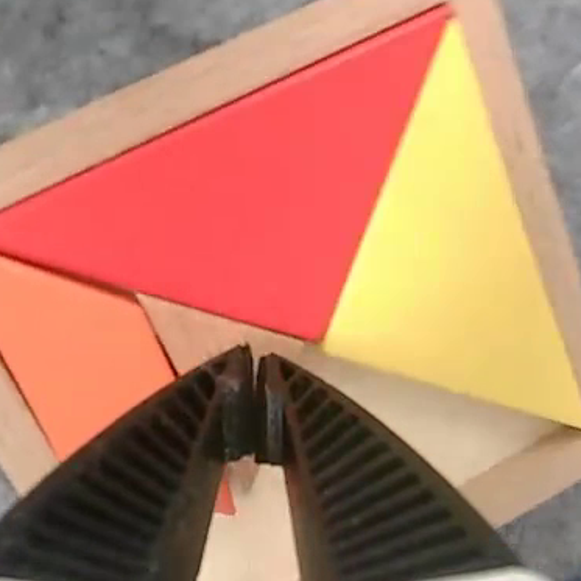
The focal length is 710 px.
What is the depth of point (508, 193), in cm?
15.4
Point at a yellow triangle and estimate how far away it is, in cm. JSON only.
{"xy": [443, 304], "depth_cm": 15.5}
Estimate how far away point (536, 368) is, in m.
0.16
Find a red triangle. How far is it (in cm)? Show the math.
Position in the image: (235, 217)
Edge pixels: (203, 117), (307, 339)
Size in the image = √((307 - 203)² + (339 - 117)²) = 245 px
Physical size ≈ 5.0 cm
Depth = focal length · physical size / size in the image = 710 · 5.0 / 245 = 14.5 cm
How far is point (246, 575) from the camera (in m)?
0.16
